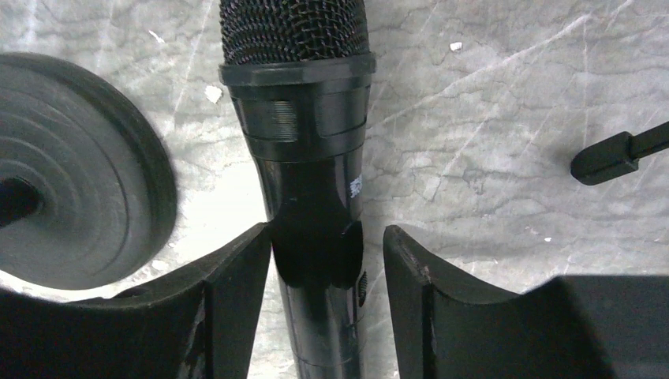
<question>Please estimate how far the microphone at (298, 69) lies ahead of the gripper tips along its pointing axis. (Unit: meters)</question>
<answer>0.006 meters along the approach axis.</answer>
